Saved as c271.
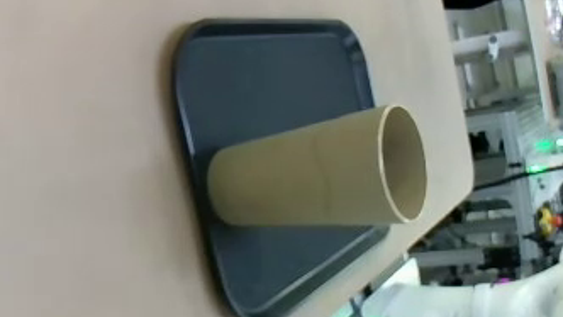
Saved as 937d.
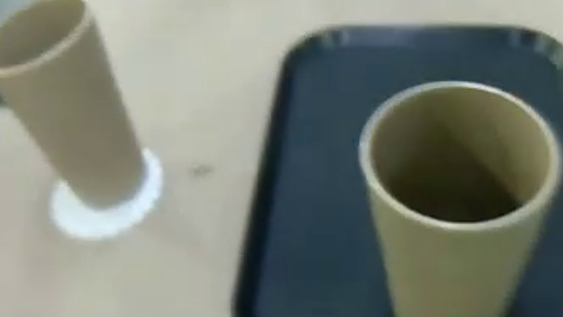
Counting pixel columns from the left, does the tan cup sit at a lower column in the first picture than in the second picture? no
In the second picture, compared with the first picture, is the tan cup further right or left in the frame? left
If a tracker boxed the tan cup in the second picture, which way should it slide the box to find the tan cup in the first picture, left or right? right
